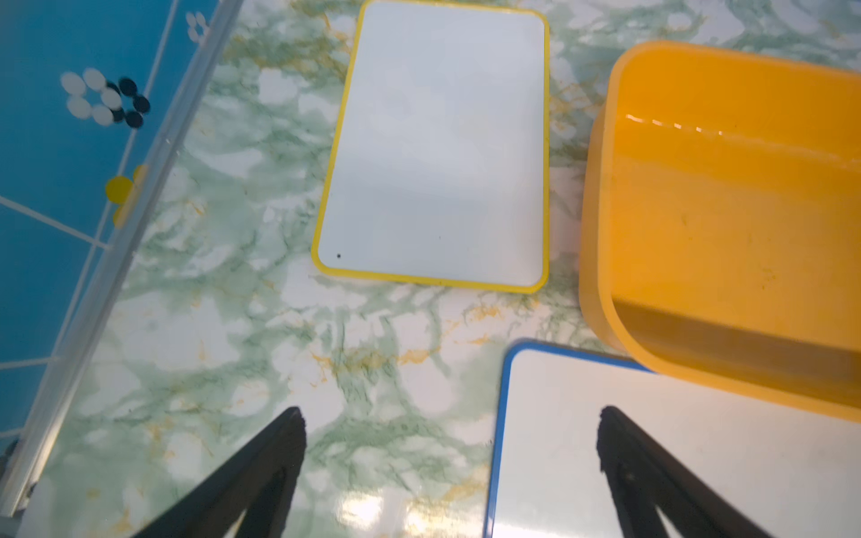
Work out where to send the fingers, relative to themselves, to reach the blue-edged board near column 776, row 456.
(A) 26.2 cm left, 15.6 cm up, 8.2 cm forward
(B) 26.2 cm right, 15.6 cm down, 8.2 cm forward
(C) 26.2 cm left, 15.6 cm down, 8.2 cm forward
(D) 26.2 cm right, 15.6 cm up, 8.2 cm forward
(B) 26.2 cm right, 15.6 cm down, 8.2 cm forward

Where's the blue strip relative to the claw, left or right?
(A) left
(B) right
(B) right

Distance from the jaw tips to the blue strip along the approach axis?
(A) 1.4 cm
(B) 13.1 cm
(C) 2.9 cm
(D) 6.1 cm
(B) 13.1 cm

